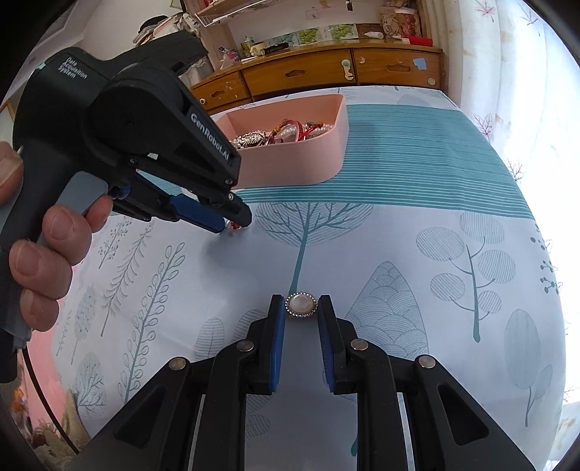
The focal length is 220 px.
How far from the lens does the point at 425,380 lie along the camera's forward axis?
0.056m

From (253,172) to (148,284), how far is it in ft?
0.528

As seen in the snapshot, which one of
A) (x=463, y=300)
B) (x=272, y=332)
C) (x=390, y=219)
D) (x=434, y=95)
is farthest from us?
(x=434, y=95)

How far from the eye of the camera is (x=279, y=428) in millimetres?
98

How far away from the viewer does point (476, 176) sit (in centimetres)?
17.9

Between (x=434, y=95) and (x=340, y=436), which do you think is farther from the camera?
(x=434, y=95)

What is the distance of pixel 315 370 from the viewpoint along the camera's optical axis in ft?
0.385

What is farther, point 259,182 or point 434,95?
point 434,95

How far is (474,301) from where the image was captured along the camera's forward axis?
116 mm

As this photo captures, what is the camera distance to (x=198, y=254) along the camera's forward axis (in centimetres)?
19.9

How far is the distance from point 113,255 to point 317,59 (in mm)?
1073

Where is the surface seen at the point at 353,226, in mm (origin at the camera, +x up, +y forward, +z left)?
(16, 175, -44)

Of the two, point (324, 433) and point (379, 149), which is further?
point (379, 149)

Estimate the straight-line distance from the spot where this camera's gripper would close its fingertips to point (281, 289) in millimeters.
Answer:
31

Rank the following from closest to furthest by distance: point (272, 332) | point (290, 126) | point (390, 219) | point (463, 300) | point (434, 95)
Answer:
point (272, 332)
point (463, 300)
point (390, 219)
point (290, 126)
point (434, 95)

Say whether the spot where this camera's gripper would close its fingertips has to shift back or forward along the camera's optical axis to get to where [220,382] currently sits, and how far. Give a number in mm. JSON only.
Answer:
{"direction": "back", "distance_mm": 71}

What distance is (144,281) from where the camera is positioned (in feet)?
0.651

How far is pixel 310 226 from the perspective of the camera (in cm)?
18.5

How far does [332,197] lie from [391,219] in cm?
5.7

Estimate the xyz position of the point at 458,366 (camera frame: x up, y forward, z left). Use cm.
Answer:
(-7.4, 9.6, -9.8)

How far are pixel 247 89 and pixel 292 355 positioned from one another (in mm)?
1338

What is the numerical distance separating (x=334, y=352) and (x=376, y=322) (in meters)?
0.063

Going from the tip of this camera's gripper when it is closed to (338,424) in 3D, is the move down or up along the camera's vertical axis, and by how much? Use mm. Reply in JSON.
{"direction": "down", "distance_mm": 63}

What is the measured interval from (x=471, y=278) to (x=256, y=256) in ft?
0.552

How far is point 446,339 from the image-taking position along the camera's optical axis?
10.9 centimetres

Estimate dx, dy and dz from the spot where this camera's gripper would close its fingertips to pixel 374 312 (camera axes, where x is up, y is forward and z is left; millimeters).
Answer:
(-5, 3, -47)

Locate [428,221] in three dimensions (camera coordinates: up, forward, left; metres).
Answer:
(0.020, 0.161, -0.107)
